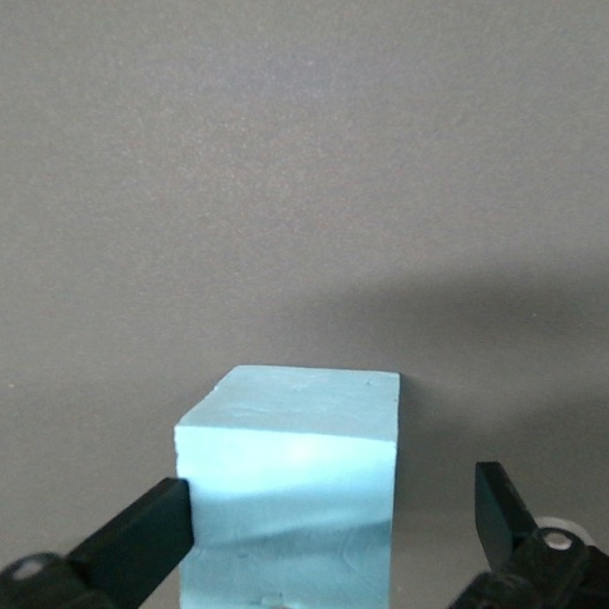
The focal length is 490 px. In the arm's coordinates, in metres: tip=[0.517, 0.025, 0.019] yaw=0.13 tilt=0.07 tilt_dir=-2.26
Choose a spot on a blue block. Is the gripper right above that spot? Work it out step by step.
Blue block: pixel (292, 487)
Where the gripper would land: (334, 495)
Offset right in the picture ≈ -0.008 m
Offset up in the picture ≈ 0.019 m
Picture right, in the arm's axes = (cos(yaw), sin(yaw)) = (cos(0.13), sin(0.13)) = (0.992, 0.130)
Picture up, in the arm's axes = (-sin(yaw), cos(yaw)) = (-0.130, 0.992)
Move = offset right · picture right + offset up · picture up = -0.008 · (0.992, 0.130) + 0.019 · (-0.130, 0.992) = (-0.010, 0.018) m
Goal = tip + move = (0.517, 0.025) + (-0.010, 0.018) = (0.507, 0.043) m
Length of the move = √((-0.010)² + 0.018²) = 0.021 m
Lined up (within 0.02 m)? 0.021 ≥ 0.02, so no
